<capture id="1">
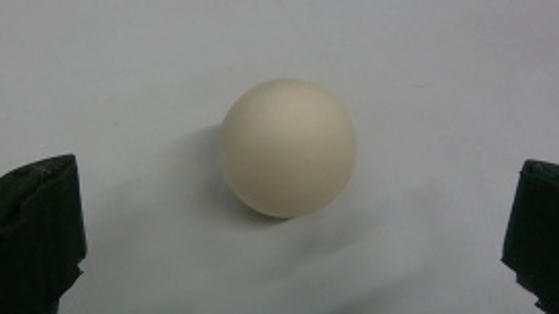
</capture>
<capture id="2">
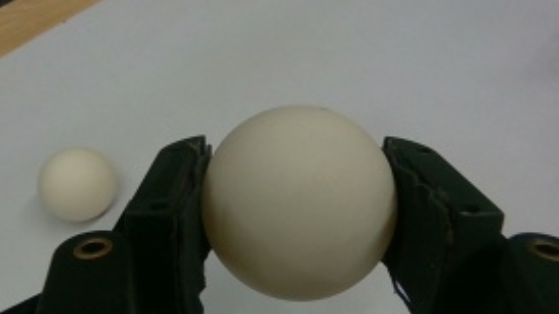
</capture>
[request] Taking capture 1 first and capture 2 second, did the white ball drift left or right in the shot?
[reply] left
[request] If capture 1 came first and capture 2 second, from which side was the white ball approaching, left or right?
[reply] right
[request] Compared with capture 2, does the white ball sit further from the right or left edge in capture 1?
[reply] left
